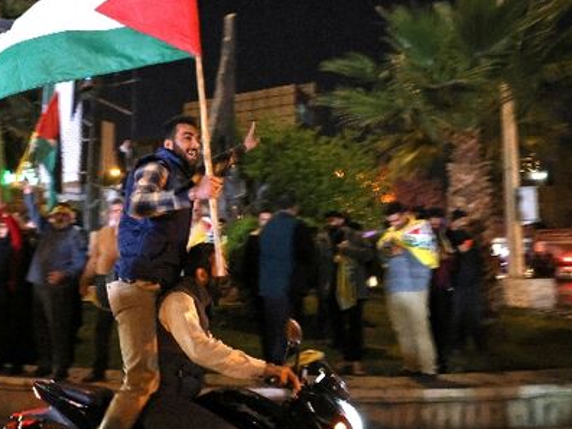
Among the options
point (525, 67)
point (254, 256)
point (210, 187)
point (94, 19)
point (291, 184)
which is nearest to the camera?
point (210, 187)

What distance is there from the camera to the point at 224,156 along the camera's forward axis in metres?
3.95

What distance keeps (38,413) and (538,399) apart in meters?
4.70

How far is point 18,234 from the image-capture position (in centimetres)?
791

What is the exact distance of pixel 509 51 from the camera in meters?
13.4

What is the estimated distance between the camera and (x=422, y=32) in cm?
1377

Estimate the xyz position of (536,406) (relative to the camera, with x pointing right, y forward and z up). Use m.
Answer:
(2.12, 6.93, -1.66)

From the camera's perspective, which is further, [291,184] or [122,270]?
[291,184]

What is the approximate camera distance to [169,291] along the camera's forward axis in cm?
346

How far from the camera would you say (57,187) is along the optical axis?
11.1 m

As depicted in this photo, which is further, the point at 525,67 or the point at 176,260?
the point at 525,67

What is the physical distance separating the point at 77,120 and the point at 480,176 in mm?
7525

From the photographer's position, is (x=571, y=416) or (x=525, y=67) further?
(x=525, y=67)

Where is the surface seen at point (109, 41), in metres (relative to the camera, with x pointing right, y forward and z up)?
(-1.24, 5.27, 1.22)

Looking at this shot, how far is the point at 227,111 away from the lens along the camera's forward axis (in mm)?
18521

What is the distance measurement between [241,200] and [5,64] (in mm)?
11385

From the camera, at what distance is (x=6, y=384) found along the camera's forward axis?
6.68 metres

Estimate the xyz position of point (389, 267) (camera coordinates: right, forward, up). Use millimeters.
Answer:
(963, 7519, -513)

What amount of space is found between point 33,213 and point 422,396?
4.76m

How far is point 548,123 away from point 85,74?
1230 centimetres

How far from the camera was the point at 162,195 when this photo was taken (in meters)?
3.33

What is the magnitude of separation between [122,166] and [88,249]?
1.68 m

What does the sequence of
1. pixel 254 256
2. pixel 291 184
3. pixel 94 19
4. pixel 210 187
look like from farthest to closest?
pixel 291 184
pixel 254 256
pixel 94 19
pixel 210 187
